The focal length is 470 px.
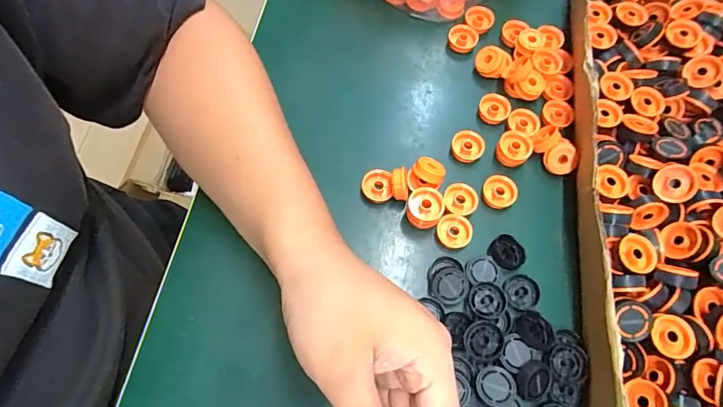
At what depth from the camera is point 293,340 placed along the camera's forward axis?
237mm

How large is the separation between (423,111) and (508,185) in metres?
0.10

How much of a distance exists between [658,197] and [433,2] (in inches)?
9.67

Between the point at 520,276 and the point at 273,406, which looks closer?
the point at 273,406

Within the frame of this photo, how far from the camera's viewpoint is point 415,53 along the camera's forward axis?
0.42 metres

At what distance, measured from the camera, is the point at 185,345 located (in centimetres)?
32.1

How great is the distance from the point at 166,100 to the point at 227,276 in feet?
0.43

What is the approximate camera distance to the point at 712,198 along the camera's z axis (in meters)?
0.32

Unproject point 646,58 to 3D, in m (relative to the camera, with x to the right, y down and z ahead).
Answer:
(0.233, -0.118, 0.381)

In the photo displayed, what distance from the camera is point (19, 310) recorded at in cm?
26.1

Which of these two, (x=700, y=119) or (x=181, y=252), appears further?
(x=700, y=119)

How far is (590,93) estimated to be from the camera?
0.34 metres

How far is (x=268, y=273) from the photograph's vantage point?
334mm

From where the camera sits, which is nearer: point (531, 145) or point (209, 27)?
point (209, 27)

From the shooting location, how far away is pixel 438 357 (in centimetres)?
22.9

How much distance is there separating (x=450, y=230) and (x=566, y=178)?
0.11m

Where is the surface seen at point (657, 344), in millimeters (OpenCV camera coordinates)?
(183, 87, 288)

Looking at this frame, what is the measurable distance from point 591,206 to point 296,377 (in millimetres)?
232

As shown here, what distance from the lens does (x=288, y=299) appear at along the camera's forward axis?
0.24 m

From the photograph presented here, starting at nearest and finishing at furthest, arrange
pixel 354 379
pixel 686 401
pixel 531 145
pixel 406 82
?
pixel 354 379 < pixel 686 401 < pixel 531 145 < pixel 406 82

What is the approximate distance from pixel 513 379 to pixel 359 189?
6.74 inches

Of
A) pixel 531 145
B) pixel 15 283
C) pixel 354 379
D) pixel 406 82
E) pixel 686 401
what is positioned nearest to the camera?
pixel 354 379

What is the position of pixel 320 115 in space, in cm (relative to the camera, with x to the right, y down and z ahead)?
(-3.5, -7.3, 39.1)
